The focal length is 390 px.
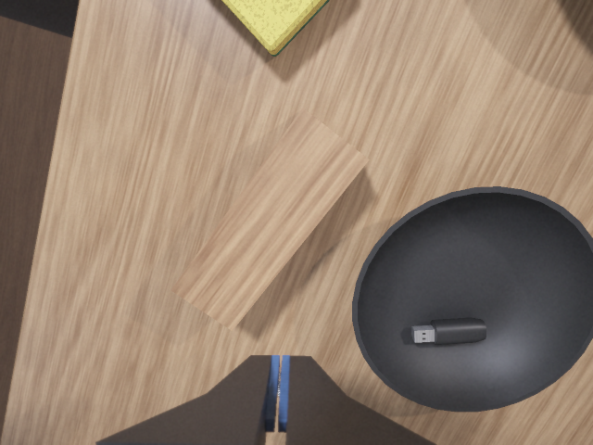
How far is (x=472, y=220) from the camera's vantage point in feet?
0.733

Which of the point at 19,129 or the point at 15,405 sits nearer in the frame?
the point at 15,405

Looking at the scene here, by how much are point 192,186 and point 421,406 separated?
0.210m

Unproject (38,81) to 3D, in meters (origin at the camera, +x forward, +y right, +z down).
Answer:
(1.072, -0.703, -0.385)

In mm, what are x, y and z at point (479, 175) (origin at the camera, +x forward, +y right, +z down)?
(224, 104, -27)

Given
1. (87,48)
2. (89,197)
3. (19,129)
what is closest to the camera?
(87,48)

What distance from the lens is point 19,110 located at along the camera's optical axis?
1095 millimetres

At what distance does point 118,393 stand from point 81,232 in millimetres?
117

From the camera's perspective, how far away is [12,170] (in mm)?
1142

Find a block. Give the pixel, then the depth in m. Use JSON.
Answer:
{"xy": [270, 220], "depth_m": 0.194}

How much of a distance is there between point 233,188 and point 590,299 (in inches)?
8.09

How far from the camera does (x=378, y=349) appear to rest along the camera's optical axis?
9.08 inches

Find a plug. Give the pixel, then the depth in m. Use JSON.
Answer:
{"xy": [450, 331], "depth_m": 0.231}

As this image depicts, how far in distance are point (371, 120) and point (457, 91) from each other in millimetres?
48

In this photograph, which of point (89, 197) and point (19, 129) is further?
point (19, 129)

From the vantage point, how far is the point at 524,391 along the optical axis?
22.6cm

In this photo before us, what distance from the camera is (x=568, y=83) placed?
8.26 inches

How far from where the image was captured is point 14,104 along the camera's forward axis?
109.1 cm

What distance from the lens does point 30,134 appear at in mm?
1113

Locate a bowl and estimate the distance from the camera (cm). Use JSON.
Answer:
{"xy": [487, 278], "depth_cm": 23.7}
